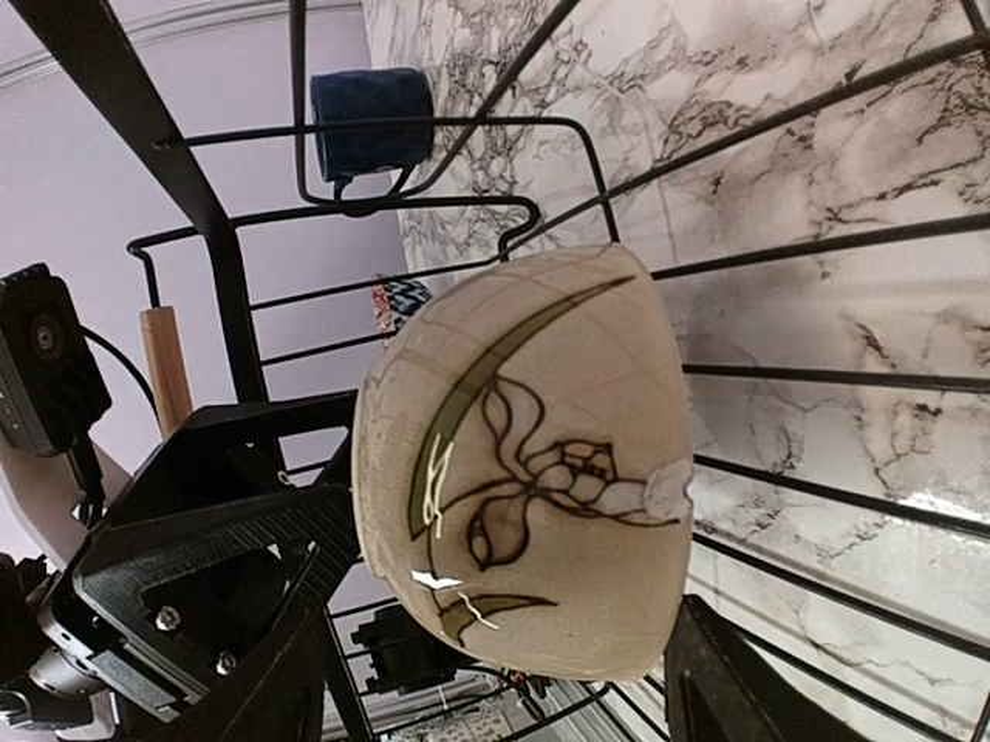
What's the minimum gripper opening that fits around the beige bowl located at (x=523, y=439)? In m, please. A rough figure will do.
0.07 m

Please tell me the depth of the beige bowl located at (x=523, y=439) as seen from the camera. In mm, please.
93 mm

